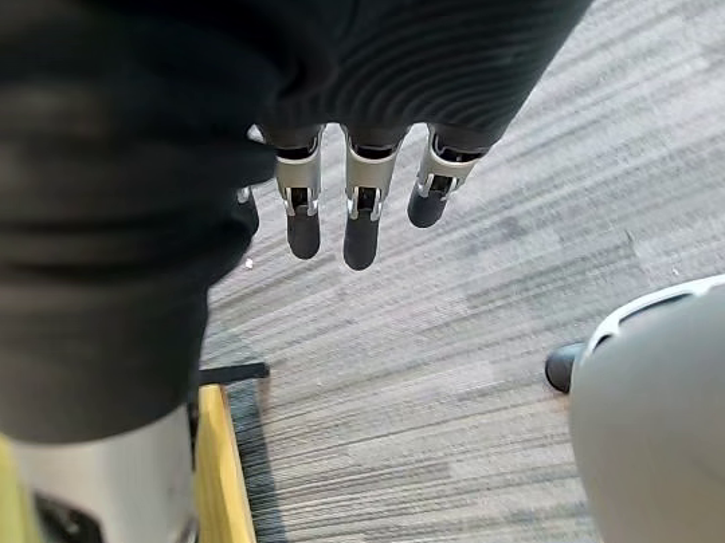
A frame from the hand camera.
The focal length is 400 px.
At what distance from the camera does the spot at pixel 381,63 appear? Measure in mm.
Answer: 64
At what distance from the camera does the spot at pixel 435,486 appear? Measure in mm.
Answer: 575
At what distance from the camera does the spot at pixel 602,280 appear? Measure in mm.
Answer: 519
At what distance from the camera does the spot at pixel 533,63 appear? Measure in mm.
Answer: 72
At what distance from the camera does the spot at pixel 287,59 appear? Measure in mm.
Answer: 50
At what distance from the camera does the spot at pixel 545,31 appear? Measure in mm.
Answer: 63
